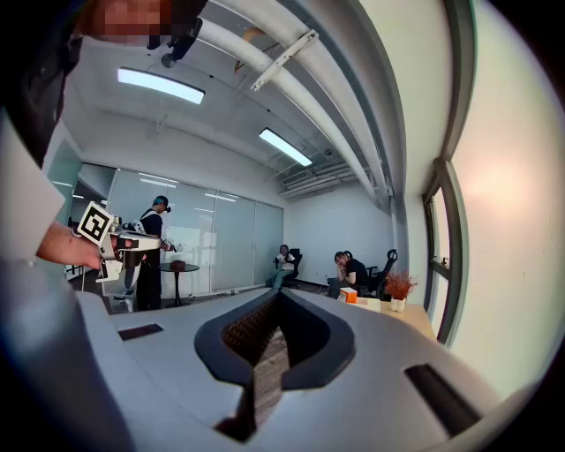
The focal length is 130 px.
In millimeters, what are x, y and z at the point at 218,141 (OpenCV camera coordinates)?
(-1490, -1923, 2672)

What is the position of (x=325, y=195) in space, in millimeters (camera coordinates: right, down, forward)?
(1213, -782, 3585)

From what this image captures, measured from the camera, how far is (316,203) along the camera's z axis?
3.746 metres

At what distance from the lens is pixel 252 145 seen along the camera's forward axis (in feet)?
9.657

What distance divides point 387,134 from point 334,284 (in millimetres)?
2121

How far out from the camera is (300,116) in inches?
75.46

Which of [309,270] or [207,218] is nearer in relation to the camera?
[207,218]

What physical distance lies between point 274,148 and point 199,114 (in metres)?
1.832

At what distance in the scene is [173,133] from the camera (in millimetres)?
2218

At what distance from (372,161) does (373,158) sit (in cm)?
6.6

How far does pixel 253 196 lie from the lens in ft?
11.901

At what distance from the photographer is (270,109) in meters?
1.770

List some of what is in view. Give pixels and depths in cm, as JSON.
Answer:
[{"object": "holder", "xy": [372, 303], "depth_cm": 70.4}]

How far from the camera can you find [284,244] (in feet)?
11.039

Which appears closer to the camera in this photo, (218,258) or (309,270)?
(218,258)

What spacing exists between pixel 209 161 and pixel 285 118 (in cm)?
204.2

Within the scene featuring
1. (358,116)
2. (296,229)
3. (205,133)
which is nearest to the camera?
(358,116)

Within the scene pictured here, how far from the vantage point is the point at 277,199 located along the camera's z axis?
4221 millimetres
